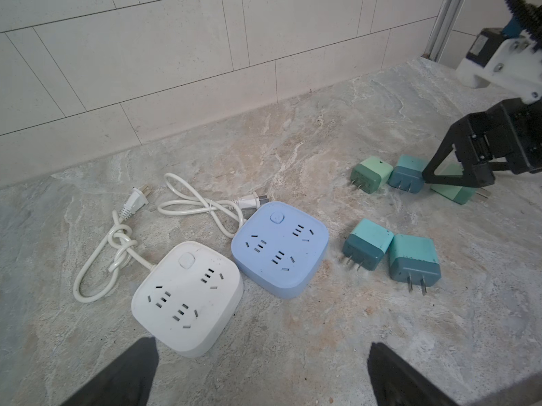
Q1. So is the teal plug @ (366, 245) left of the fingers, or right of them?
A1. right

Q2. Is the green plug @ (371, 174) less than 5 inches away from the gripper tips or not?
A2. no

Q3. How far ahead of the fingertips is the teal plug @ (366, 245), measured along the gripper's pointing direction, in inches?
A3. 6.1 inches

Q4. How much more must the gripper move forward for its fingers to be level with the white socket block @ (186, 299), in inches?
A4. 4.5 inches

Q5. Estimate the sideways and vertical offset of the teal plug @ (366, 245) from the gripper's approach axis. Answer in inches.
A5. right: 4.7 inches and down: 2.1 inches

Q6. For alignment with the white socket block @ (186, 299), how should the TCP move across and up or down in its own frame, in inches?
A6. left: 3.0 inches and down: 3.4 inches

